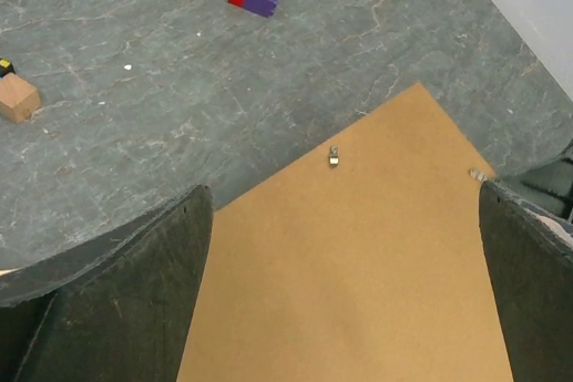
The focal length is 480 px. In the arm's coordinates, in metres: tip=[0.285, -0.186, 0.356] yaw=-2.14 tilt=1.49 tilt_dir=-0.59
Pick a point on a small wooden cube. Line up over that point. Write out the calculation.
Small wooden cube: at (11, 93)
Where the gripper would land: (211, 367)
Offset right in the image ≈ -0.221 m
Offset up in the image ≈ 0.216 m
Image right, in the arm's axes = (cos(yaw), sin(yaw)) = (cos(-2.14), sin(-2.14)) = (-0.539, -0.842)
Image up, in the arm's axes = (-sin(yaw), cos(yaw)) = (0.842, -0.539)
Move = offset right × image right + offset up × image up = -0.221 × (-0.539, -0.842) + 0.216 × (0.842, -0.539) = (0.301, 0.070) m
Goal = tip + move = (0.285, -0.186) + (0.301, 0.070) = (0.586, -0.116) m
Length of the move = √(0.301² + 0.070²) = 0.309 m
Lined up already (within 0.02 m)? 0.309 ≥ 0.02, so no
